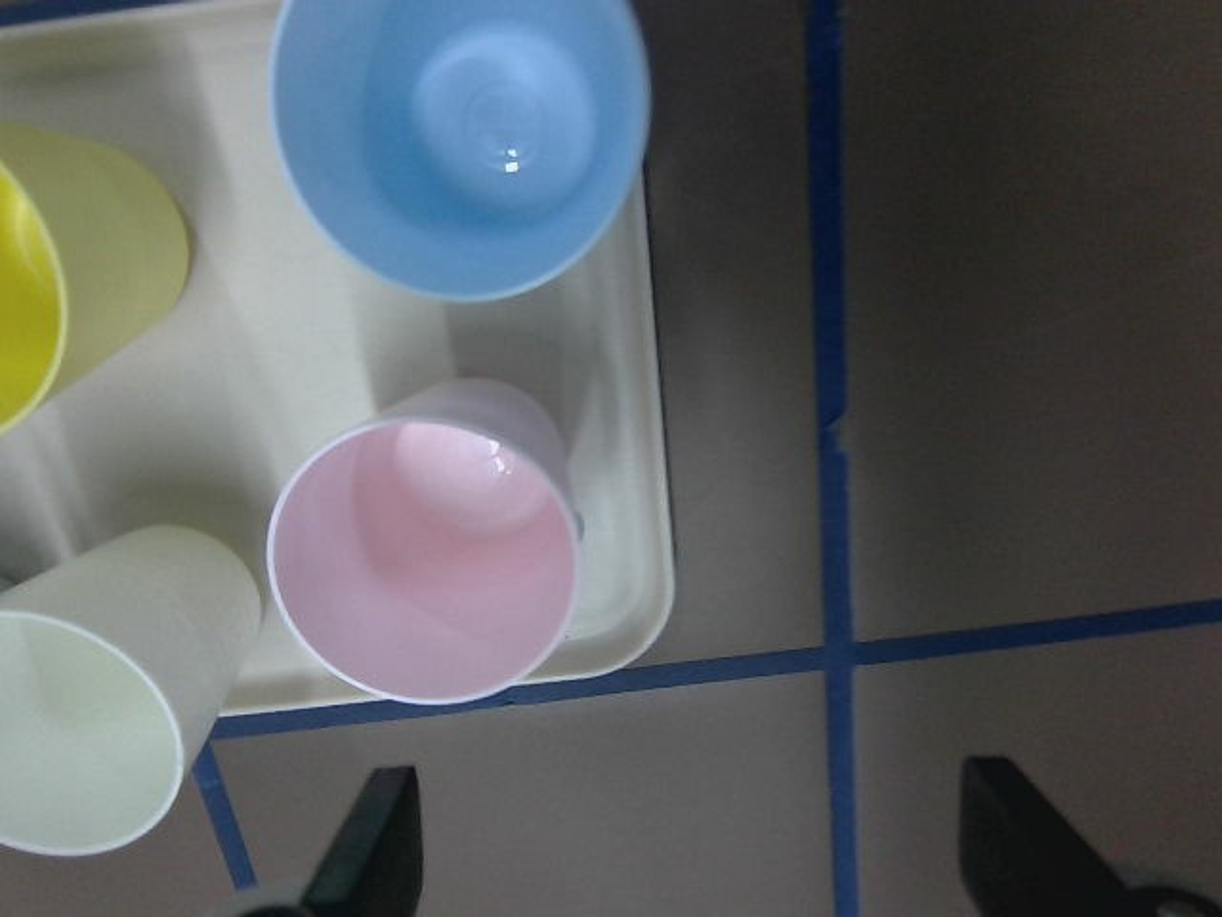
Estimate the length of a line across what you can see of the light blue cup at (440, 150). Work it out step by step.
Physical span ≈ 7.5 cm
Edges: (279, 150), (644, 150)
Apparent span = 644 − 279 = 365 px
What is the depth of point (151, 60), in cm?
24.7
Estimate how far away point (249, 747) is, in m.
0.333
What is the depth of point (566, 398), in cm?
28.5
